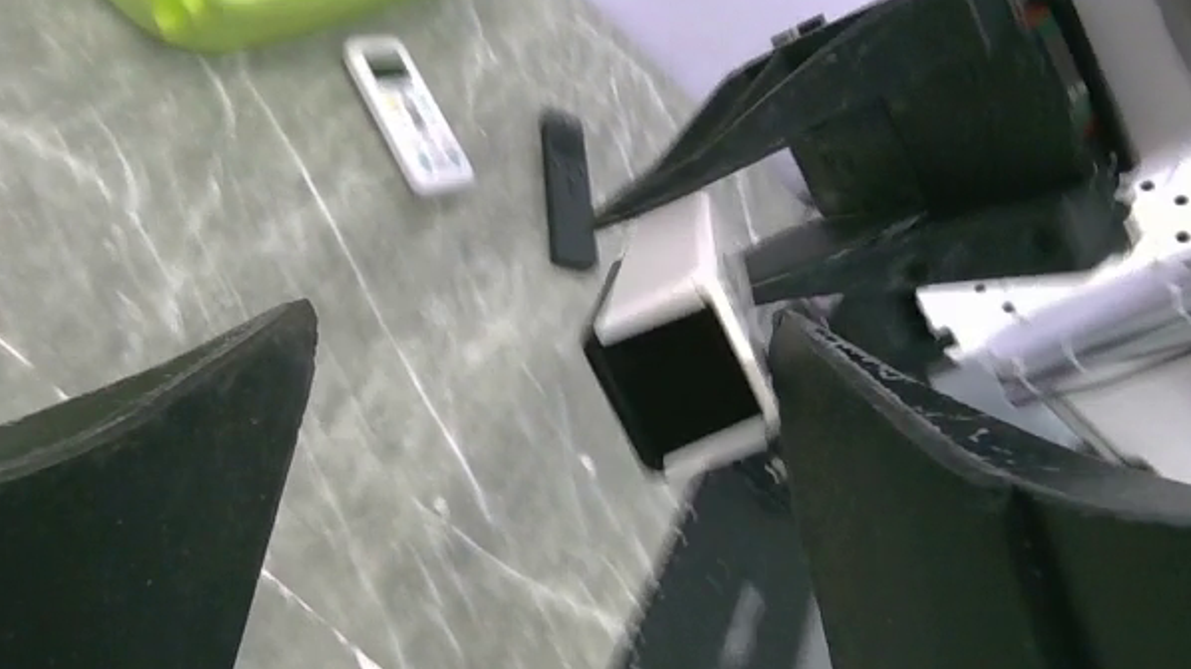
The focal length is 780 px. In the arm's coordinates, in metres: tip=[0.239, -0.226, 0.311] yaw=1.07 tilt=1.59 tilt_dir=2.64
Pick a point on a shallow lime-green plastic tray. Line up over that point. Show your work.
Shallow lime-green plastic tray: pixel (275, 6)
Going straight down, the gripper lands at: (227, 643)
Gap right in the image ≈ -0.080 m (measured parallel to the ground, though from here the point appears right of the landing spot)
Gap up in the image ≈ 0.330 m
Image right, in the arm's axes = (cos(yaw), sin(yaw)) = (cos(1.07), sin(1.07)) = (0.480, 0.877)
Image up, in the arm's axes = (-sin(yaw), cos(yaw)) = (-0.877, 0.480)
Move = gap right × image right + gap up × image up = -0.080 × (0.480, 0.877) + 0.330 × (-0.877, 0.480) = (-0.328, 0.088) m
Target = tip + move = (0.239, -0.226) + (-0.328, 0.088) = (-0.089, -0.138) m
Length of the move = √((-0.328)² + 0.088²) = 0.340 m
Lined up already (within 0.02 m)? 0.340 ≥ 0.02, so no
